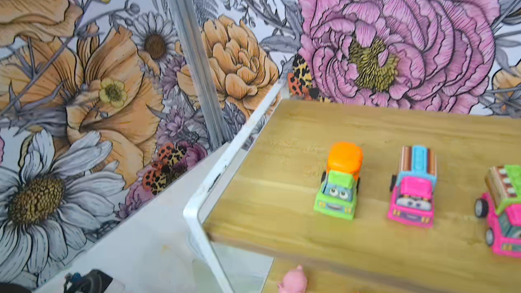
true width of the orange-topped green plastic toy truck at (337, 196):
27 mm.
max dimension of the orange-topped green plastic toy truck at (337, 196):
53 mm.
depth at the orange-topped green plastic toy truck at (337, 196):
198 mm.
